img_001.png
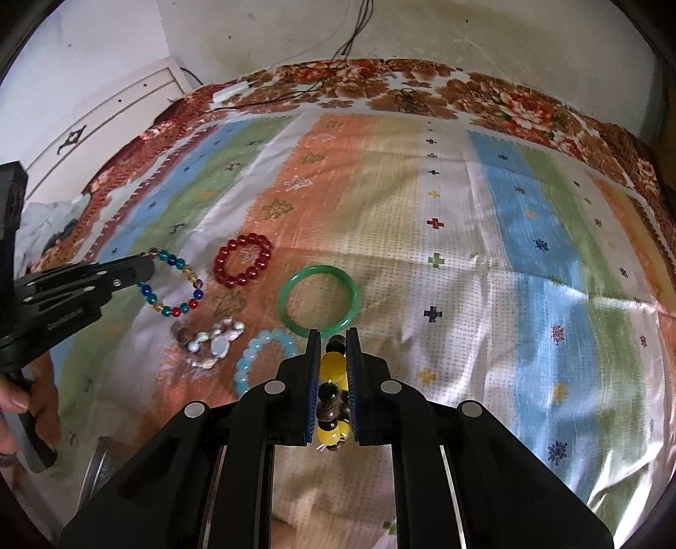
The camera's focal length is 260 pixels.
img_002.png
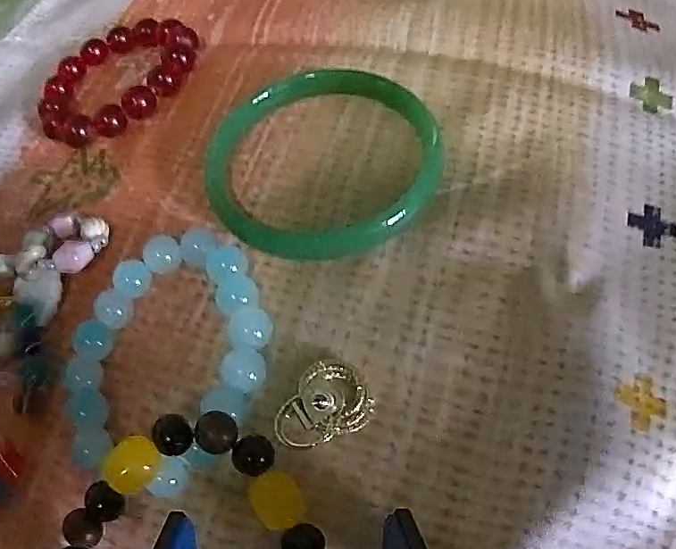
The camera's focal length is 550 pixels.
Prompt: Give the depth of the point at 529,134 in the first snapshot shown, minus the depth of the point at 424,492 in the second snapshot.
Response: 332 mm

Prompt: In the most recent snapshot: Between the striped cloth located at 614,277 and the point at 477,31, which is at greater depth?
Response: the point at 477,31

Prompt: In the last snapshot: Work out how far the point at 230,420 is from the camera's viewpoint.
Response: 127 mm

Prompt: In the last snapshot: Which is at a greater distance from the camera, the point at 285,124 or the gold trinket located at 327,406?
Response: the point at 285,124

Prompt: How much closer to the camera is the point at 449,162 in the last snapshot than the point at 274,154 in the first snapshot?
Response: 248 mm

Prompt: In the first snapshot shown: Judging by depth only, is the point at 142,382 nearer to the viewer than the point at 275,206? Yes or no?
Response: yes

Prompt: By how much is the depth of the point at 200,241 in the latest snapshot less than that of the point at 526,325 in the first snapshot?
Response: 35 mm

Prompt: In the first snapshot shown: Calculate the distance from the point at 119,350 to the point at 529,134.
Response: 885 mm

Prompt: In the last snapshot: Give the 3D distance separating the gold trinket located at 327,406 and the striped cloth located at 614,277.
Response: 86 mm

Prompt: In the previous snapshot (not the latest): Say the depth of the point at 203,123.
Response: 603 mm

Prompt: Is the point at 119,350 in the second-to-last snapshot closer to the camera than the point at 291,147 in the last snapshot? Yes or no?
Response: no

